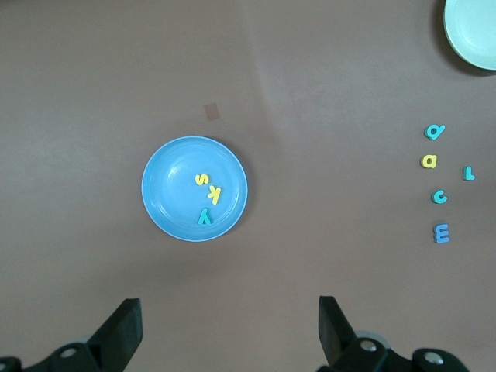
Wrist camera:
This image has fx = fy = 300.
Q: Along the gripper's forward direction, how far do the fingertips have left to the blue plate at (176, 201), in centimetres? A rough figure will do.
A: 42 centimetres
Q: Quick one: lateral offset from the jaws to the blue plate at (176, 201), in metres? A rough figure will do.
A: 0.13 metres to the left
